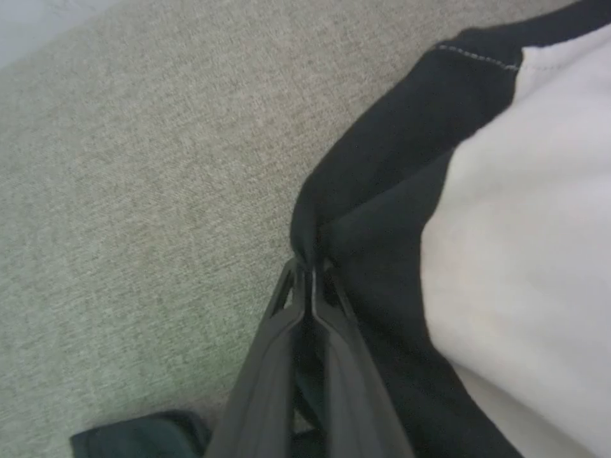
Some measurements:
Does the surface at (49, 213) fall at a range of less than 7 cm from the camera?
No.
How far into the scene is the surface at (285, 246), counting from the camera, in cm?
11.9 cm.
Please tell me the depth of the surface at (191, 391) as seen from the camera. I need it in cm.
11.5 cm.
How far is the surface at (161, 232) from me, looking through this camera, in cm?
13.3 cm.
